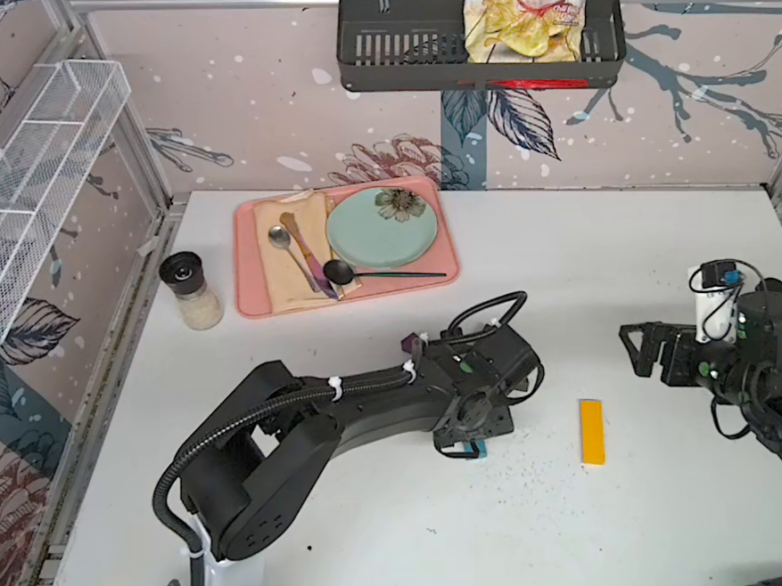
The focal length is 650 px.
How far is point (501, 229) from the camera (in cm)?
118.5
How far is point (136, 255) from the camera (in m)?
1.201
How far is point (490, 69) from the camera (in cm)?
90.0
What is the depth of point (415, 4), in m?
0.927
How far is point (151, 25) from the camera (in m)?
1.002
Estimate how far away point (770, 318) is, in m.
0.610
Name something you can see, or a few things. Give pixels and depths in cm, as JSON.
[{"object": "orange long block", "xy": [594, 418], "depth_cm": 94.2}, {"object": "beige napkin on tray", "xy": [292, 290], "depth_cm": 107.7}, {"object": "silver spoon", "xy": [278, 236], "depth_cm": 114.3}, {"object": "white spice jar black lid", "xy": [198, 304], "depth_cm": 99.8}, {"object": "pink tray", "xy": [440, 261], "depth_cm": 112.1}, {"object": "black ladle spoon", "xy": [334, 272], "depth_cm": 108.5}]
